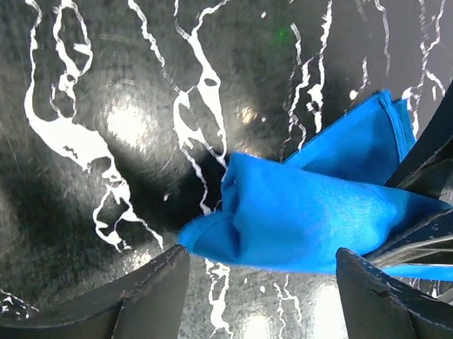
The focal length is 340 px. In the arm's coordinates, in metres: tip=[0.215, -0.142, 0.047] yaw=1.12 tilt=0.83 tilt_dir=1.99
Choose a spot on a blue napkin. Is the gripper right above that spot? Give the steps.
Blue napkin: pixel (288, 215)
Spot straight below the gripper: (263, 254)
Gap right in the image ≈ 0.013 m
Gap up in the image ≈ 0.016 m
Image right, in the arm's axes = (cos(yaw), sin(yaw)) = (cos(1.12), sin(1.12)) = (0.436, 0.900)
Image up, in the arm's axes = (-sin(yaw), cos(yaw)) = (-0.900, 0.436)
Move = gap right × image right + gap up × image up = 0.013 × (0.436, 0.900) + 0.016 × (-0.900, 0.436) = (-0.009, 0.019) m
Target = tip + move = (0.215, -0.142) + (-0.009, 0.019) = (0.206, -0.123) m
Length of the move = √((-0.009)² + 0.019²) = 0.021 m
Lined up (within 0.02 m)? 0.021 ≥ 0.02, so no
